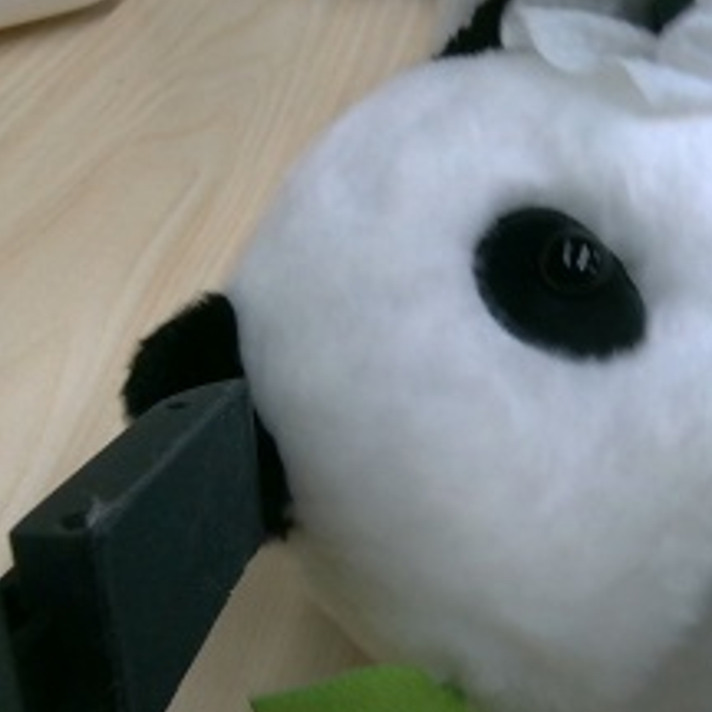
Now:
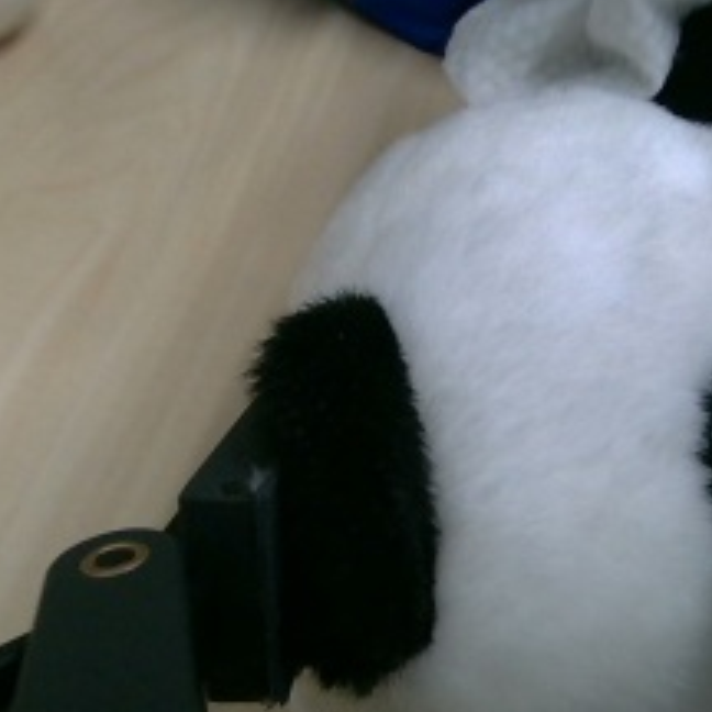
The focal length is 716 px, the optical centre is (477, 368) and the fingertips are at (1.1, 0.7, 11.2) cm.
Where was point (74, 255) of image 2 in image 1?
[174, 196]
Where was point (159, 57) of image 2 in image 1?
[244, 16]
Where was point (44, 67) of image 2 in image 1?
[141, 27]
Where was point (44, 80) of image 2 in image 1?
[142, 39]
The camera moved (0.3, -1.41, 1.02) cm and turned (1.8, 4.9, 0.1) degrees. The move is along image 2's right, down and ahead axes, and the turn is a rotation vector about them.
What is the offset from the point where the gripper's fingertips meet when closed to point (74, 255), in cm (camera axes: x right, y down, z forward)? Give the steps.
Same point in image 1: (174, 196)
Lens distortion: small
Corrected for the turn = (174, 196) rotated by (-1.8, -4.9, -0.1) degrees = (101, 214)
Shift in y = 214 − 255 = -41 px
Pixels from centre = 214 − 368 = -154 px
Depth = (focal length × move down − pixels from centre × move ahead) ÷ shift = (716 × (-1.41) − (-154) × 1.02) ÷ (-41) = (-1009.56 − (-157.08)) ÷ (-41) = -852.48 ÷ (-41) = 20.8 cm
Right of the camera = (x − centre x) × depth ÷ focal length = (74 − 477) × 20.8 ÷ 716 = -11.7 cm
Down from the camera = (y − centre y) × depth ÷ focal length = (255 − 368) × 20.8 ÷ 716 = -3.3 cm
Offset = (right, down, depth) − fingertips = (-11.7, -3.3, 20.8) − (1.1, 0.7, 11.2) = (-12.8, -4.0, 9.6) cm
Between the fingers? no
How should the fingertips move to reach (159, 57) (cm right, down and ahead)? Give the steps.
Same point in image 1: (244, 16)
Lens distortion: small
Corrected for the turn = (244, 16) rotated by (-1.8, -4.9, -0.1) degrees = (178, 33)
Shift in y = 33 − 57 = -24 px
Pixels from centre = 33 − 368 = -335 px
Depth = (focal length × move down − pixels from centre × move ahead) ÷ shift = (716 × (-1.41) − (-335) × 1.02) ÷ (-24) = (-1009.56 − (-341.7)) ÷ (-24) = -667.86 ÷ (-24) = 27.8 cm
Right of the camera ≈ -12.5 cm
Down from the camera ≈ -12.2 cm
Offset = (right, down, depth) − fingertips = (-12.5, -12.2, 27.8) − (1.1, 0.7, 11.2) = (-13.6, -12.9, 16.6) cm
Between the fingers? no
